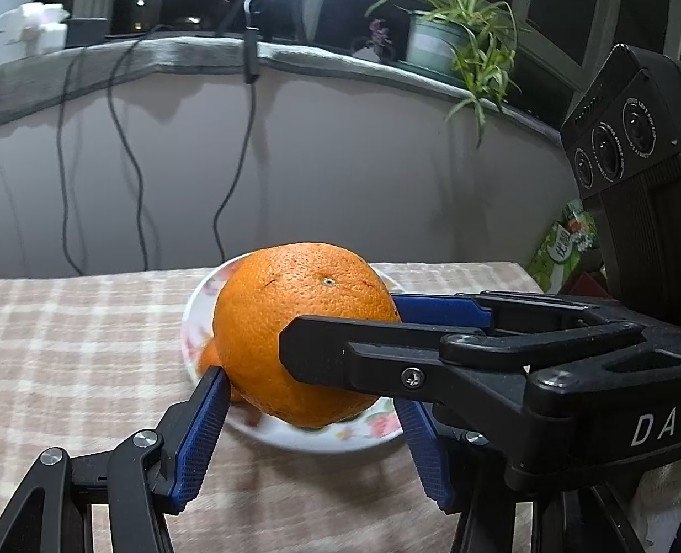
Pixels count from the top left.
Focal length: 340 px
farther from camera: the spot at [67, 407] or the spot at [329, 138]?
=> spot at [329, 138]
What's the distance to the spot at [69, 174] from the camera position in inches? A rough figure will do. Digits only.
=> 13
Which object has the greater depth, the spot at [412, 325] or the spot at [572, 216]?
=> spot at [572, 216]
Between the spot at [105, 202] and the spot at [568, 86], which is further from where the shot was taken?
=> spot at [568, 86]
